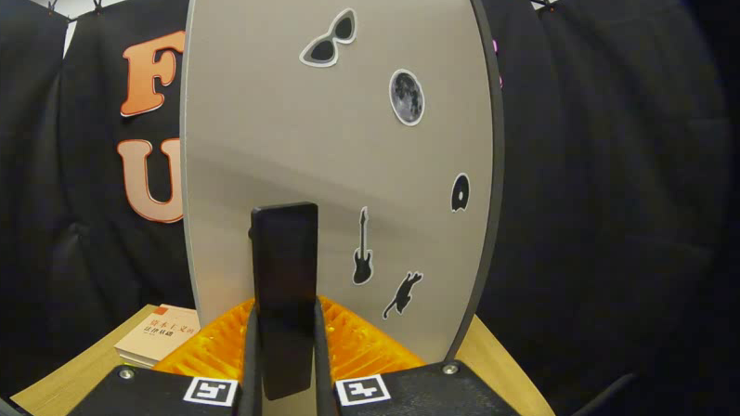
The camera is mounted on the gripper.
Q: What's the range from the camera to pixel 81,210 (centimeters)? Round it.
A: About 62 cm from the camera.
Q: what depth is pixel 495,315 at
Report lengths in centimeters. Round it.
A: Estimated at 94 cm.
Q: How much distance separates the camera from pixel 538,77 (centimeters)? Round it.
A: 80 cm, roughly.
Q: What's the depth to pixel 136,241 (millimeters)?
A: The depth is 674 mm.
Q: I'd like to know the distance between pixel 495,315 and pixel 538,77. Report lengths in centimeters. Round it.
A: It comes to 90 cm.
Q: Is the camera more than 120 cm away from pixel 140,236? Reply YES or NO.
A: NO.
